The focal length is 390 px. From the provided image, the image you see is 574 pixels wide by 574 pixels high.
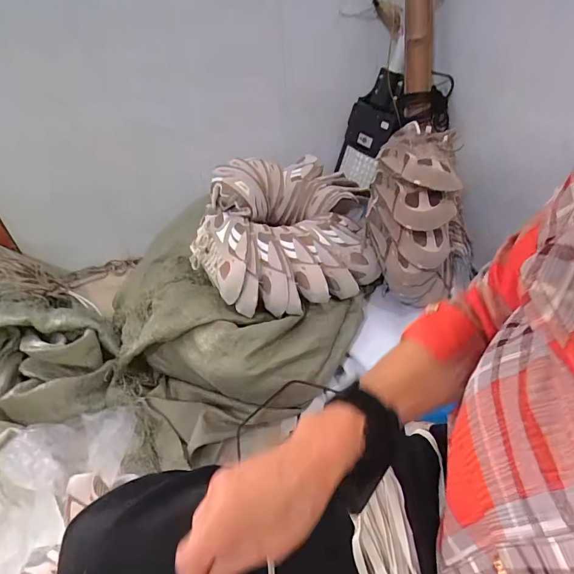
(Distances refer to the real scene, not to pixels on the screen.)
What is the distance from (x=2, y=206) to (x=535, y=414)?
4.338 feet

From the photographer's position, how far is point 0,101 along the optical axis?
83.1 cm

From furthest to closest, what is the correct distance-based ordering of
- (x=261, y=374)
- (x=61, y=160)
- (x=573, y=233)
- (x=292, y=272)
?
(x=61, y=160) → (x=292, y=272) → (x=261, y=374) → (x=573, y=233)

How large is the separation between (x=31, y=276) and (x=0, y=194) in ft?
0.773

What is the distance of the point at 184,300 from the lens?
0.843 metres

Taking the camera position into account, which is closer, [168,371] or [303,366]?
[303,366]

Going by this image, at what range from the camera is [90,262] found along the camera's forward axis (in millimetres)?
1321

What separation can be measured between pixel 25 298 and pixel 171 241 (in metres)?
0.474

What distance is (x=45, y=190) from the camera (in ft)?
3.534

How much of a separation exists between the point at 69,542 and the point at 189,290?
1.955 ft

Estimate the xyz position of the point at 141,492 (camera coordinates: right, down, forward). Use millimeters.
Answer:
(-127, 179, 342)

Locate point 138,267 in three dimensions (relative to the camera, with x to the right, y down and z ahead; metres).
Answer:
(-0.512, -0.066, 1.349)

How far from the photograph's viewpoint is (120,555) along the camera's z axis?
28.8cm

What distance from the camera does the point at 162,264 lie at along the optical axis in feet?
3.343

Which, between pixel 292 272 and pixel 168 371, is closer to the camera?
pixel 292 272

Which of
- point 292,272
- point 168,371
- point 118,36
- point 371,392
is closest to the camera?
point 371,392

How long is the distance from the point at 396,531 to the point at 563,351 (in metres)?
0.238

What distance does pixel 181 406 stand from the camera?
2.745ft

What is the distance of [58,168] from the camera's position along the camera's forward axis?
3.362ft

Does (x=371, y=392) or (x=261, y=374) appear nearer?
(x=371, y=392)

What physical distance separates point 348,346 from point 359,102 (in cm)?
86.4

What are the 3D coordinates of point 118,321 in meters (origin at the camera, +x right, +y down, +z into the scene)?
(-0.441, 0.090, 1.027)

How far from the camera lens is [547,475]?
16.4cm
